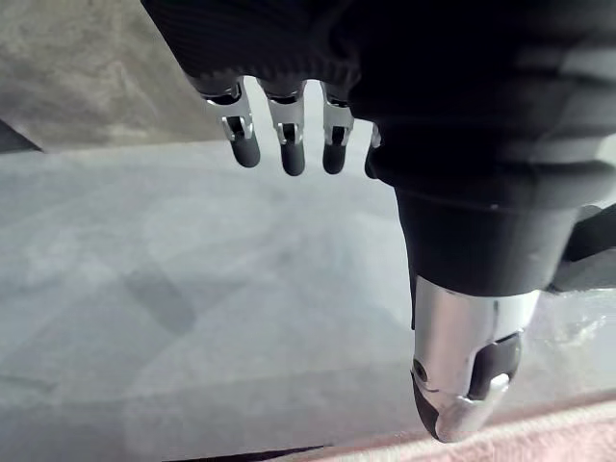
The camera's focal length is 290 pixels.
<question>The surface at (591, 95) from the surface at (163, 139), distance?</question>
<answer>approx. 22.5 centimetres</answer>
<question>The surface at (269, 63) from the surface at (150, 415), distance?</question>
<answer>approx. 15.3 centimetres</answer>
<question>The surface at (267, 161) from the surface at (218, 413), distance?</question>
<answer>approx. 14.8 centimetres</answer>
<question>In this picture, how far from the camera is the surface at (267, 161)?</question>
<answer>approx. 19.6 centimetres</answer>
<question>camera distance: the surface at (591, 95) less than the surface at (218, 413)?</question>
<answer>yes</answer>
